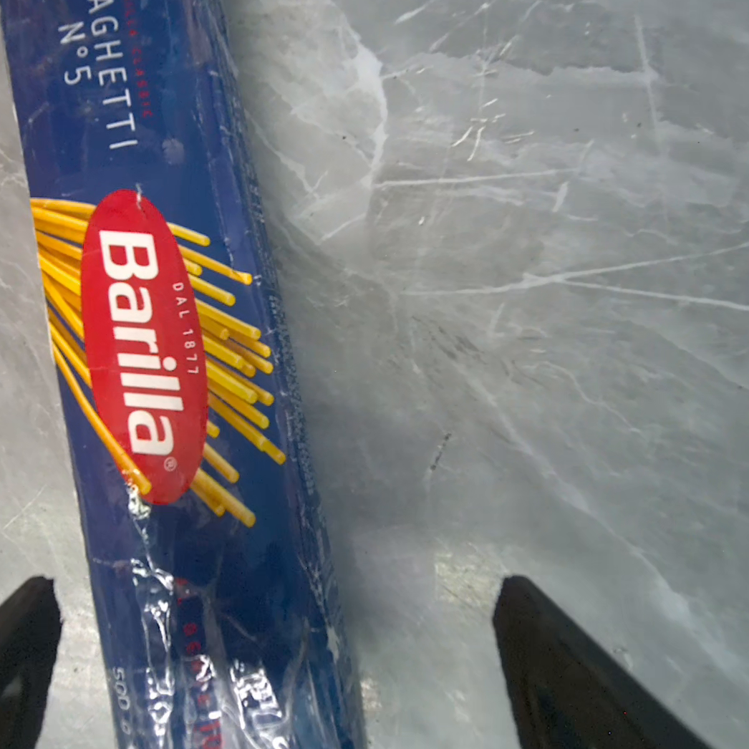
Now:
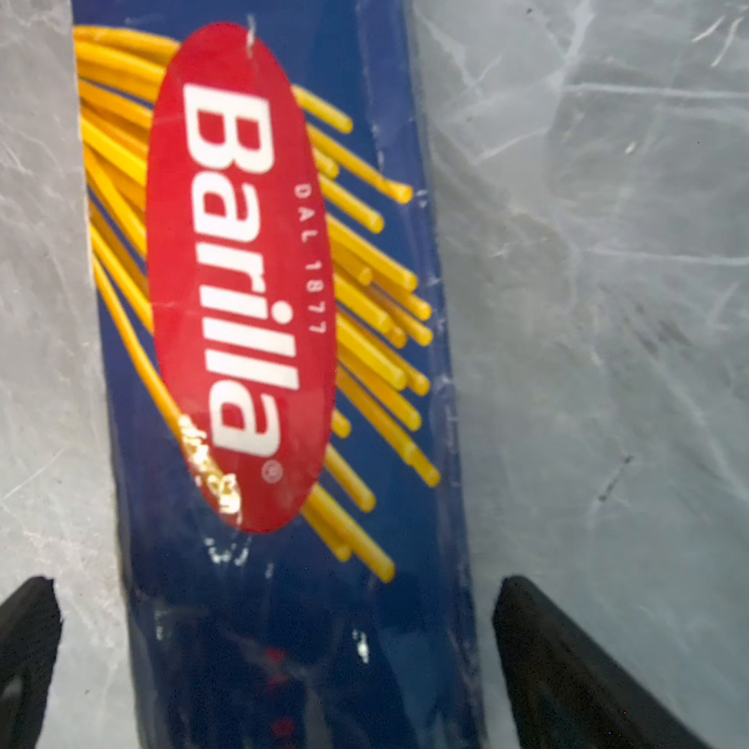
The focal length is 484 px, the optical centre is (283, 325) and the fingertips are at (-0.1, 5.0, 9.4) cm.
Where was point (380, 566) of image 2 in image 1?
[244, 516]
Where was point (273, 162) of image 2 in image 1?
[157, 271]
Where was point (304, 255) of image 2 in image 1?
[182, 326]
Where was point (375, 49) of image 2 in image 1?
[222, 190]
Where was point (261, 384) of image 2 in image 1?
[159, 410]
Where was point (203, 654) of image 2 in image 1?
[136, 591]
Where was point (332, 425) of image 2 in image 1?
[207, 430]
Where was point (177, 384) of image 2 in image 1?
[107, 417]
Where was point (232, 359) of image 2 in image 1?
[140, 396]
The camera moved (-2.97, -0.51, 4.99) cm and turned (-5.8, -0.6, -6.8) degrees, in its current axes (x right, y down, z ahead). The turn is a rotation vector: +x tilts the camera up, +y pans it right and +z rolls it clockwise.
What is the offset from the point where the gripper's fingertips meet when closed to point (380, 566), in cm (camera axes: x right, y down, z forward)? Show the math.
In image 1: (244, 516)
Lens distortion: small
With the camera's turn undone = (244, 516) rotated by (5.8, 0.6, 6.8) degrees = (232, 456)
Parallax in x = 232 - 380 = -148 px
Pixels from centre = 232 - 283 = -51 px
Depth = (focal length * move right - pixels from centre * move ahead) / parallax = (484 * (-2.97) - (-51) * 4.99) / (-148) = (-1437.48 - (-254.49)) / (-148) = -1182.99 / (-148) = 8.0 cm
Right of the camera ≈ 1.6 cm
Down from the camera ≈ 3.7 cm
From the fingertips = (right, down, depth) - fingertips = (1.6, 3.7, 8.0) - (-0.1, 5.0, 9.4) = (1.7, -1.3, -1.4) cm
If I closed now, would that point be between the fingertips? maybe
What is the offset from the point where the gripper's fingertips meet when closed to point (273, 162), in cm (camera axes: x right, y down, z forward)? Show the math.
In image 1: (157, 271)
Lens distortion: small
With the camera's turn undone = (157, 271) rotated by (5.8, 0.6, 6.8) degrees = (170, 206)
Parallax in x = 170 - 273 = -103 px
Pixels from centre = 170 - 283 = -113 px
Depth = (focal length * move right - pixels from centre * move ahead) / parallax = (484 * (-2.97) - (-113) * 4.99) / (-103) = (-1437.48 - (-563.87)) / (-103) = -873.61 / (-103) = 8.5 cm
Right of the camera ≈ -0.2 cm
Down from the camera ≈ -2.7 cm
From the fingertips = (right, down, depth) - fingertips = (-0.2, -2.7, 8.5) - (-0.1, 5.0, 9.4) = (-0.1, -7.7, -0.9) cm
If I closed now, would that point be between the fingertips? no
